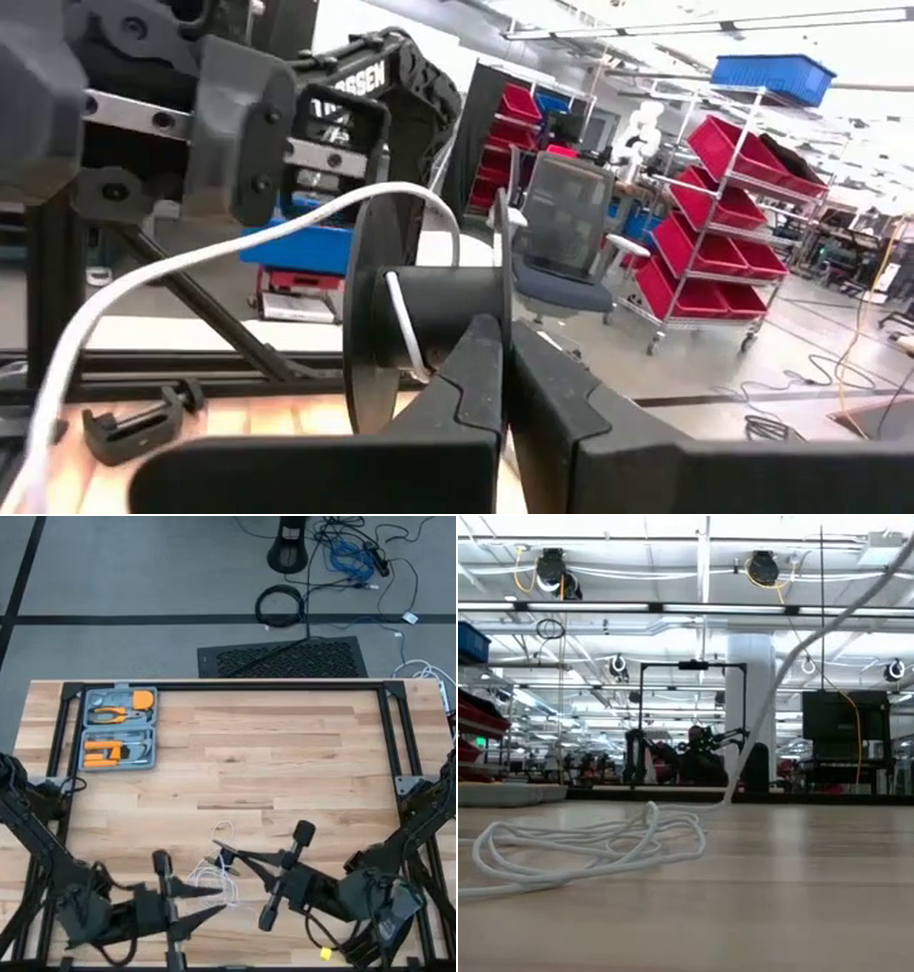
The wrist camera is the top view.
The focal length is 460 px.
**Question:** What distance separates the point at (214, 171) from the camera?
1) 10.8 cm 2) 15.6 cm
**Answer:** 2

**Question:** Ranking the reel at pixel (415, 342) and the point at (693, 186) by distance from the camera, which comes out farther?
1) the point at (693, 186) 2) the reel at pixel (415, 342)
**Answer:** 1

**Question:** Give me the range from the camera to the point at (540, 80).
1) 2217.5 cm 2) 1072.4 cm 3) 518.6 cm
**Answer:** 3

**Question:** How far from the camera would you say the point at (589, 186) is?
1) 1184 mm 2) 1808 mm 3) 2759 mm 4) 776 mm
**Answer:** 3

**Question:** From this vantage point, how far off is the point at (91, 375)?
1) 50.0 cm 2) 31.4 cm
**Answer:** 1

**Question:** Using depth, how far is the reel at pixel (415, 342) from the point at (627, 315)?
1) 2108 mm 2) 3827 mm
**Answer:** 2

